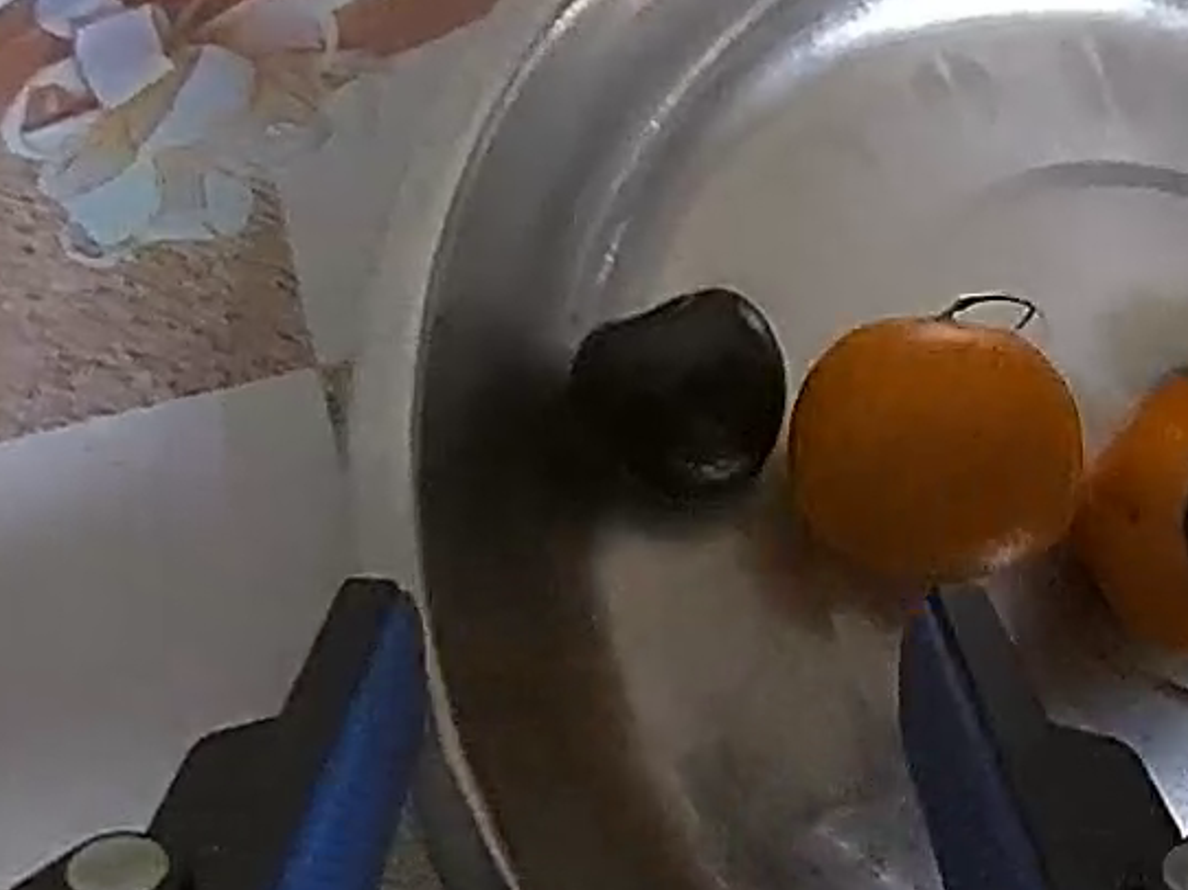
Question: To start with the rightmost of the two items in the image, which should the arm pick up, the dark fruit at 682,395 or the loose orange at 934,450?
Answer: the loose orange

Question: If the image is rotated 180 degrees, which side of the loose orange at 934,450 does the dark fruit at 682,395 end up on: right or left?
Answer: right

